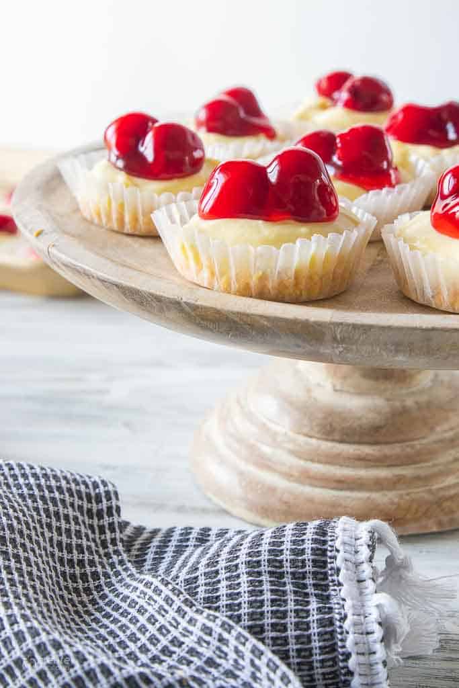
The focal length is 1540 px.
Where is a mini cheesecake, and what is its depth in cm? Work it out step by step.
Position in the image: (267, 230)
Edges: (158, 230), (371, 232)
Span in pixels = √((371 − 158)² + (232 − 230)²) = 213 px
Physical span ≈ 6.7 cm
Distance from the camera = focal length × physical span ÷ span in pixels = 1540 × 6.7 ÷ 213 = 48.4 cm
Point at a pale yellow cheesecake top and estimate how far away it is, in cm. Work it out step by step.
Position in the image: (269, 230)
Edges: (183, 230), (359, 223)
Span in pixels = √((359 − 183)² + (230 − 223)²) = 176 px
Physical span ≈ 5.5 cm
Distance from the camera = focal length × physical span ÷ span in pixels = 1540 × 5.5 ÷ 176 = 48.1 cm
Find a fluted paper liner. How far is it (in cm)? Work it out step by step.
Position in the image: (265, 263)
Edges: (168, 250), (355, 267)
Span in pixels = √((355 − 168)² + (267 − 250)²) = 188 px
Physical span ≈ 5.9 cm
Distance from the camera = focal length × physical span ÷ span in pixels = 1540 × 5.9 ÷ 188 = 48.3 cm
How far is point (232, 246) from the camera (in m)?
0.48
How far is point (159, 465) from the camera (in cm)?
55.0
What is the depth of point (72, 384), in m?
0.61
